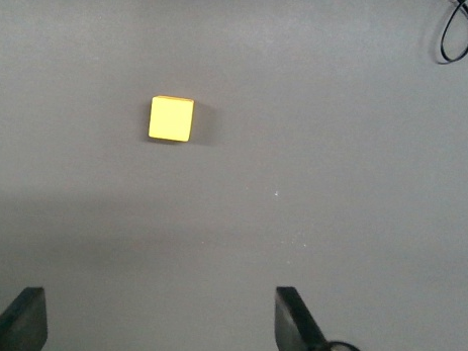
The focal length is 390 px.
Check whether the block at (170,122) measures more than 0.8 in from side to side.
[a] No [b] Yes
b

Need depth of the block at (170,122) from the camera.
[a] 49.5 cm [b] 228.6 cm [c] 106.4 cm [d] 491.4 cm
a

